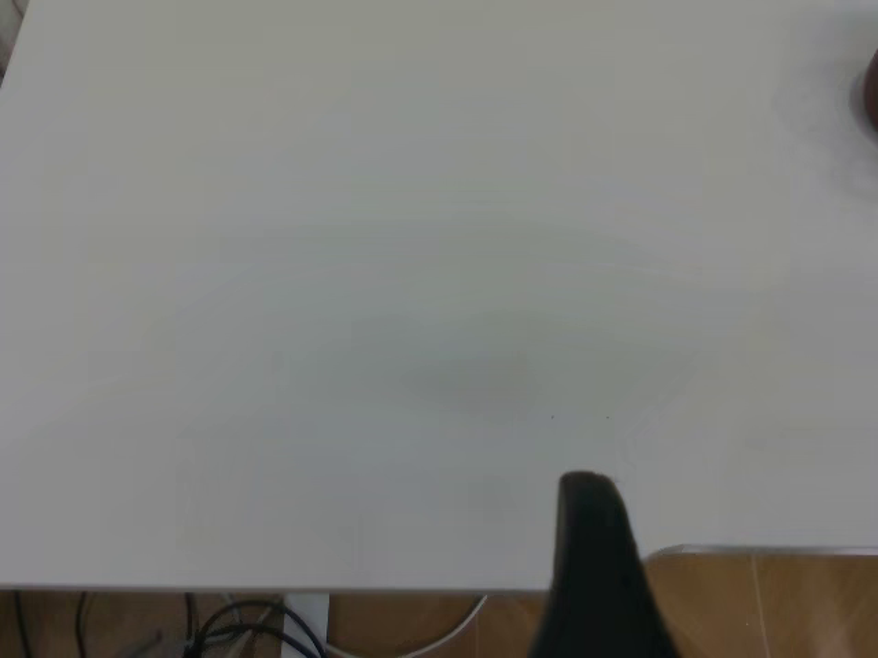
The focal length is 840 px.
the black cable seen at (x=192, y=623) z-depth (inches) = 46.7
